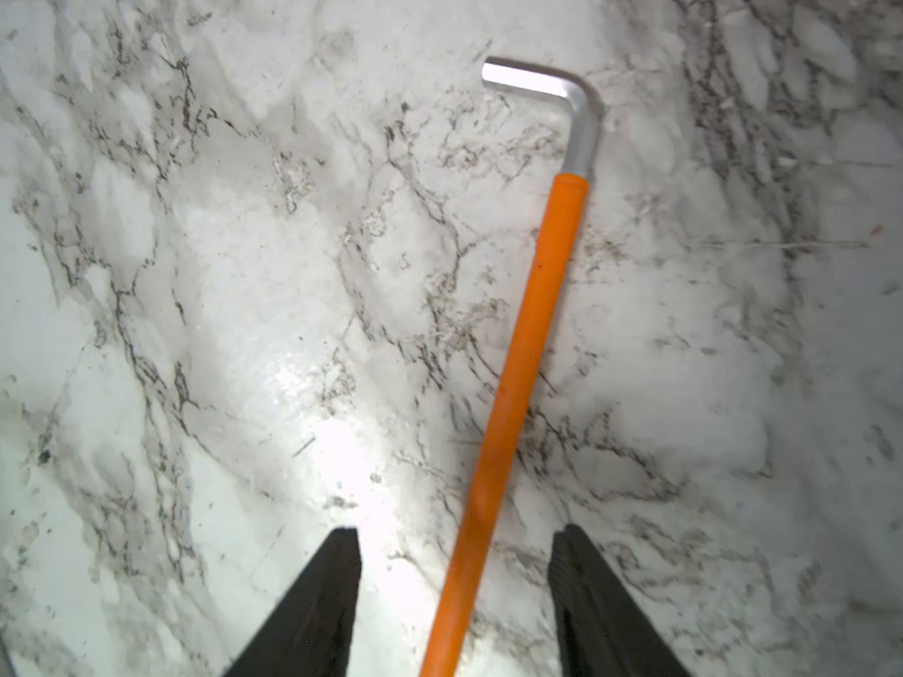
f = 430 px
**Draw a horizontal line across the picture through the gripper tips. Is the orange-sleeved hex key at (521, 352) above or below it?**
above

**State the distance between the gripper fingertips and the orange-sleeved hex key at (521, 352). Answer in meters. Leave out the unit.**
0.056

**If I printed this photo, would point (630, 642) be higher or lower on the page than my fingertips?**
lower

